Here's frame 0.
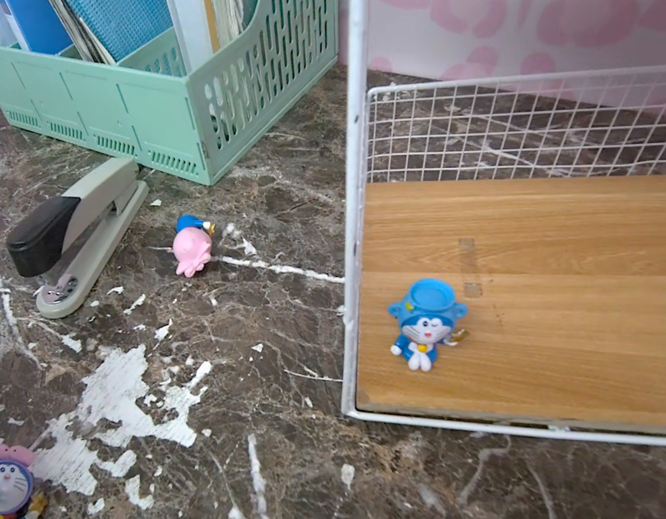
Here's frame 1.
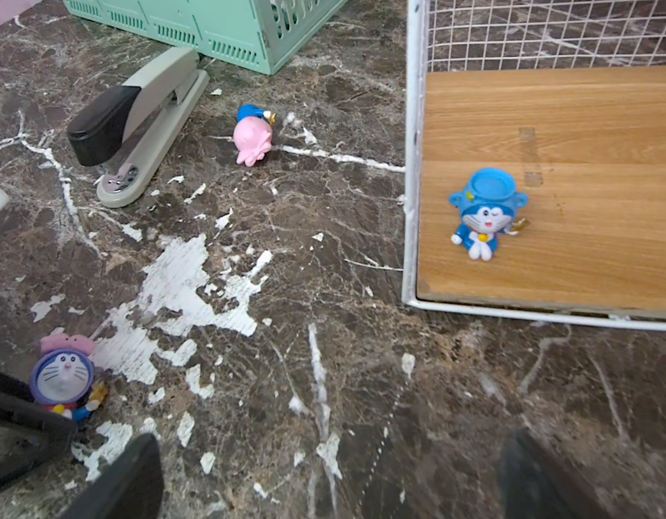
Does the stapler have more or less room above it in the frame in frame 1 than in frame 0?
less
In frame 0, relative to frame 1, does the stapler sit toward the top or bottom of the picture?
bottom
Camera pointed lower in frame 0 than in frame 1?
no
